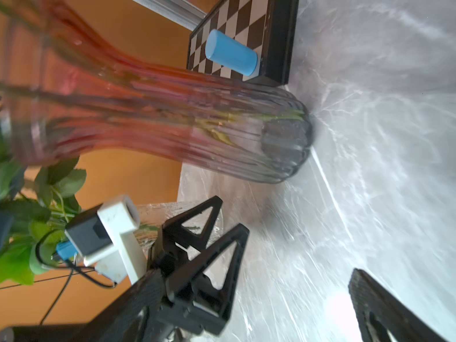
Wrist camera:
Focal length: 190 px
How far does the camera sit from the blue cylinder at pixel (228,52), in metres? 0.221 m
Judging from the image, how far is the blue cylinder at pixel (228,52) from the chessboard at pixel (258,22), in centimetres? 6.6 cm
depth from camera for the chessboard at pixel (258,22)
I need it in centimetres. 24.6 cm
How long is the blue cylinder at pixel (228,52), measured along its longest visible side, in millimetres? 62 mm
